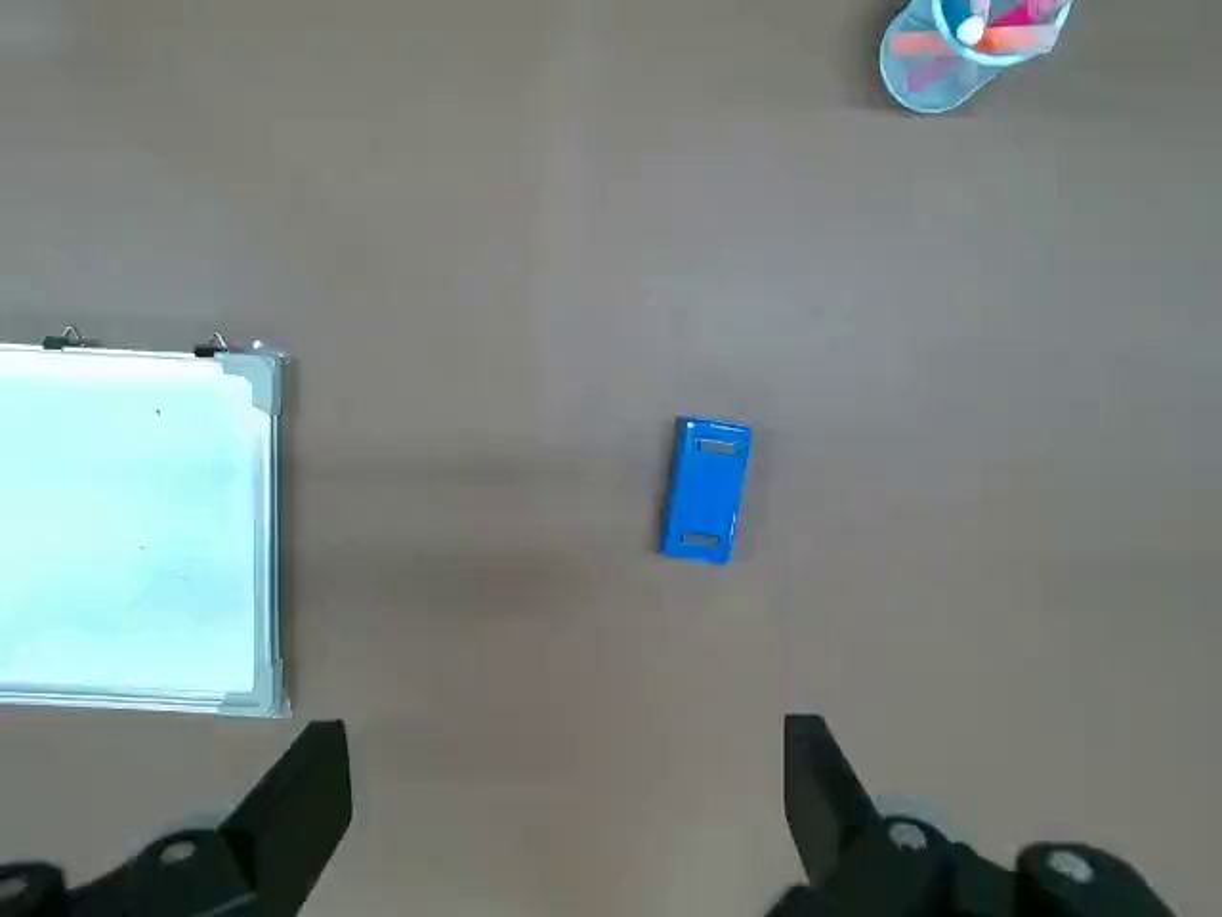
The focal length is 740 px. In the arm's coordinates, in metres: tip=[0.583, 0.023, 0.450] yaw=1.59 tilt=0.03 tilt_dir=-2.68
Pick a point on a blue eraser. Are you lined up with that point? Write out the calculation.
Blue eraser: at (711, 447)
Going straight down, the gripper lands at: (611, 480)
Gap right in the picture ≈ 0.075 m
Gap up in the picture ≈ 0.029 m
Picture right, in the arm's axes = (cos(yaw), sin(yaw)) = (cos(1.59), sin(1.59)) = (-0.019, 1.000)
Picture up, in the arm's axes = (-sin(yaw), cos(yaw)) = (-1.000, -0.019)
Move = gap right · picture right + gap up · picture up = 0.075 · (-0.019, 1.000) + 0.029 · (-1.000, -0.019) = (-0.030, 0.074) m
Goal = tip + move = (0.583, 0.023) + (-0.030, 0.074) = (0.553, 0.097) m
Distance to move = √((-0.030)² + 0.074²) = 0.080 m
Lined up (within 0.02 m)? 0.080 ≥ 0.02, so no
